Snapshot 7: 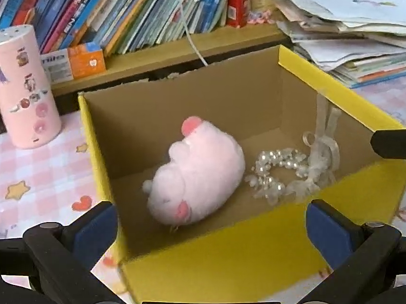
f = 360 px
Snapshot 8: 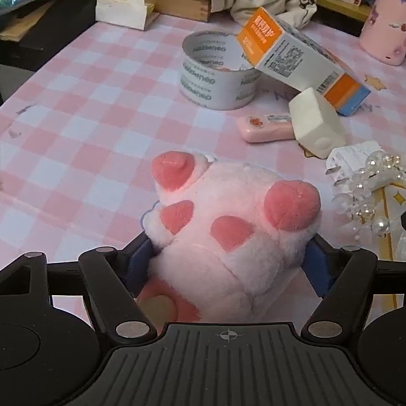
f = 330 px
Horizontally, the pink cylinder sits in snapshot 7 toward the left.
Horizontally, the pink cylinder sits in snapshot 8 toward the right.
